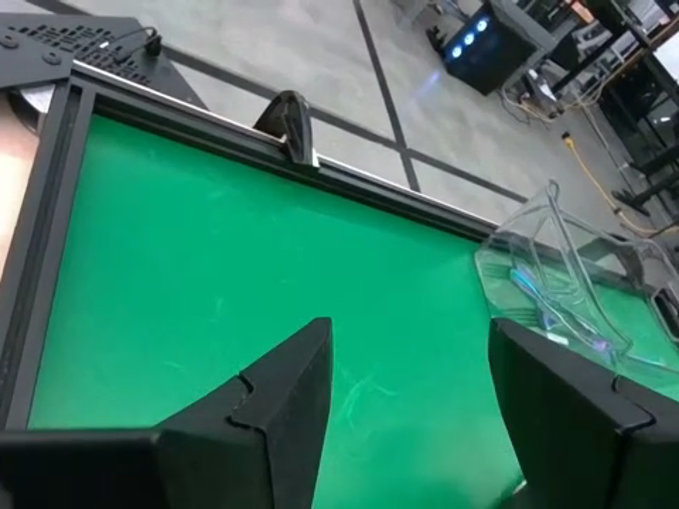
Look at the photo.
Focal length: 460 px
How far away from the viewer does the spot at (188, 45) sit?
171.1cm
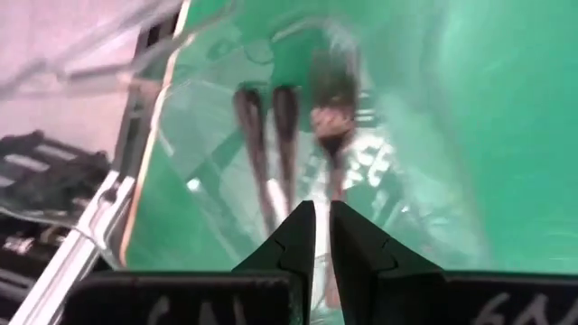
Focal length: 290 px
How far away from the viewer does the spot at (190, 230) sit?
23.7cm
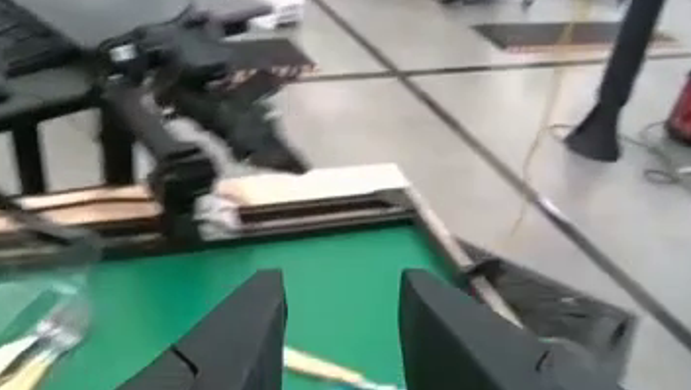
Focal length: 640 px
How far away from the viewer does the spot at (646, 98) sit?
395.2cm
